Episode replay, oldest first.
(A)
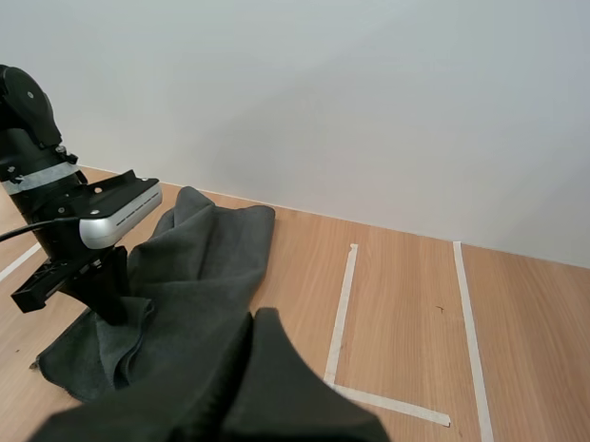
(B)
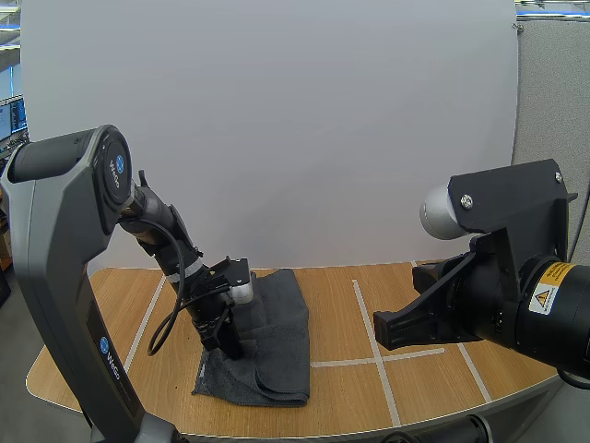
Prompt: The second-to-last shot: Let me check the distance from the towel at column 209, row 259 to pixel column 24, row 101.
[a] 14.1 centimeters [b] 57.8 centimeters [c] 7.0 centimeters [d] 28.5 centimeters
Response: [d]

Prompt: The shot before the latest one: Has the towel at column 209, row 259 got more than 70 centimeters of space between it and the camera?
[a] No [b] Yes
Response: [a]

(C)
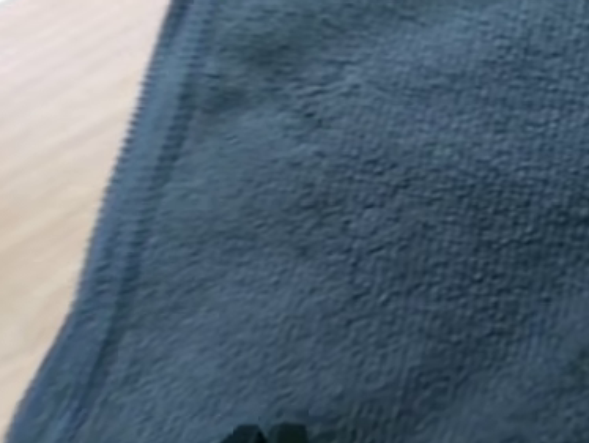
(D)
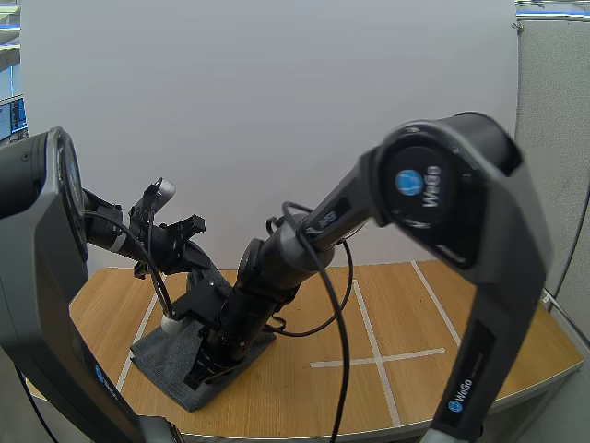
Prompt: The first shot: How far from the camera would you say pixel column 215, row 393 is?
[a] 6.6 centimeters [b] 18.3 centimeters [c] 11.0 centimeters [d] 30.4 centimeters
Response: [a]

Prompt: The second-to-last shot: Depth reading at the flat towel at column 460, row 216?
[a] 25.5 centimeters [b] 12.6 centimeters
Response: [b]

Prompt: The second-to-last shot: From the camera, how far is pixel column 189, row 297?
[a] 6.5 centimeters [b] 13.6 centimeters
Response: [b]

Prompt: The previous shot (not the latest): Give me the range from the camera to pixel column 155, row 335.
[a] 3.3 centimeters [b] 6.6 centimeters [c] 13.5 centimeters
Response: [c]

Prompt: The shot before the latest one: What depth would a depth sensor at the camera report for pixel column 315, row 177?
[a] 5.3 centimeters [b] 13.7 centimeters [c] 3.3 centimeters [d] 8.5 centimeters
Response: [b]

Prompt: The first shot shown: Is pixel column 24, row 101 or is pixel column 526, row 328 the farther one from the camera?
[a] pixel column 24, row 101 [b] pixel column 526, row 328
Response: [b]

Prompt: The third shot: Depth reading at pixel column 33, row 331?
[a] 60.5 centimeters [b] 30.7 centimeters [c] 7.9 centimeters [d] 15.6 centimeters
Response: [d]

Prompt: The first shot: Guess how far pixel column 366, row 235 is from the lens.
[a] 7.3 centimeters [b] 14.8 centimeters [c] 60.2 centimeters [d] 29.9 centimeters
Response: [c]

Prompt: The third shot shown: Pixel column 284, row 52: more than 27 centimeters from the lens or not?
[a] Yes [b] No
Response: [b]

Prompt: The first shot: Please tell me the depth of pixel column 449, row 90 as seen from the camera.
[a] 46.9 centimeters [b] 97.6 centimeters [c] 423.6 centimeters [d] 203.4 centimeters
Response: [a]

